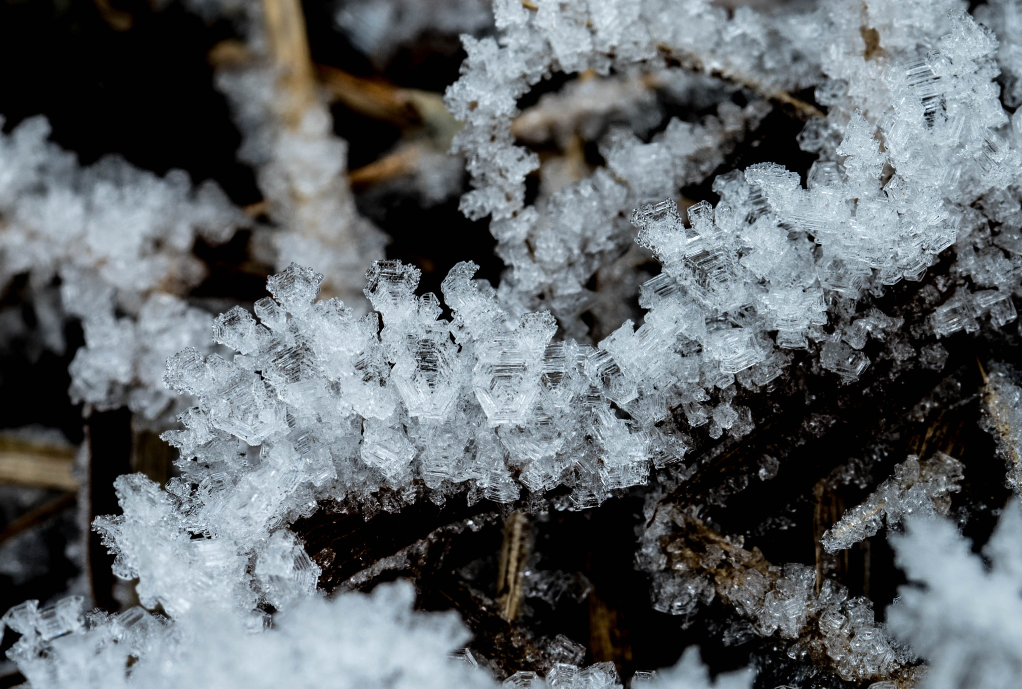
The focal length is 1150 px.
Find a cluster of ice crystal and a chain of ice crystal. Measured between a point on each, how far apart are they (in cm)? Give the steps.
Cluster of ice crystal: pixel (397, 400), depth ~ 6.0 cm
Chain of ice crystal: pixel (899, 500), depth ~ 6.3 cm
Offset across the image ~ 2.8 cm
Depth offset = 6.3 - 6.0 = 0.3 cm
Straight-line distance = sqrt(offset across the image**2 + depth offset**2) = sqrt(2.8**2 + 0.3**2) = 2.8 cm
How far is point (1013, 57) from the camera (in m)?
0.070
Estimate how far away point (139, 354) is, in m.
0.083
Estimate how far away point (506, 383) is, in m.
0.058
